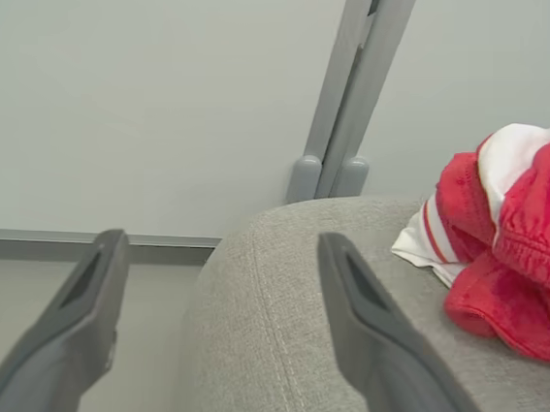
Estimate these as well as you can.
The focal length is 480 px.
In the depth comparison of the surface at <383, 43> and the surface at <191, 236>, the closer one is the surface at <383, 43>.
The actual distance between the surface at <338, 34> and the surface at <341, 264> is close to 52.4 cm.
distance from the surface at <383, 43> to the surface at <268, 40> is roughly 14.1 cm
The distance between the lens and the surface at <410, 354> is 7.8 cm.
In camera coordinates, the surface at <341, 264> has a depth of 9.9 cm.
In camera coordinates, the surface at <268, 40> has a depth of 55.7 cm.
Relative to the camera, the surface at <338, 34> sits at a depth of 57.4 cm.
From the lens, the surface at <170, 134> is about 60.1 cm away.
